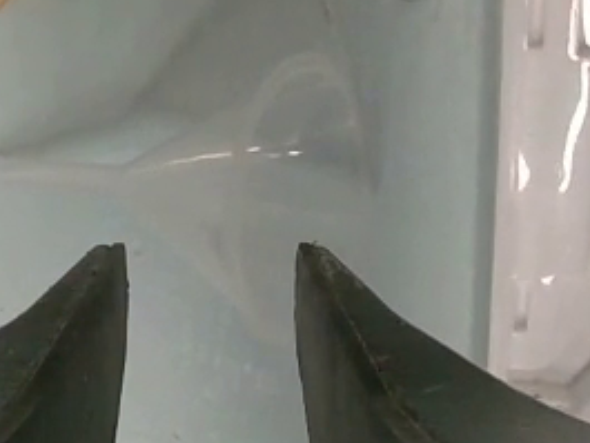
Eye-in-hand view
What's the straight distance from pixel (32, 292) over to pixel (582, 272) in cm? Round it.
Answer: 15
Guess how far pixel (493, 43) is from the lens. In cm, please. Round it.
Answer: 20
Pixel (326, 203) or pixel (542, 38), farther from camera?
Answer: pixel (326, 203)
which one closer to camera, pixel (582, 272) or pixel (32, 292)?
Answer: pixel (582, 272)
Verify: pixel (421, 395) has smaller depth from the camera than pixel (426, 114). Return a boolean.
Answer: True
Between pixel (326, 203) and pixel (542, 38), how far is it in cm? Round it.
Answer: 7
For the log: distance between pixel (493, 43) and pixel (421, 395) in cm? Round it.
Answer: 13
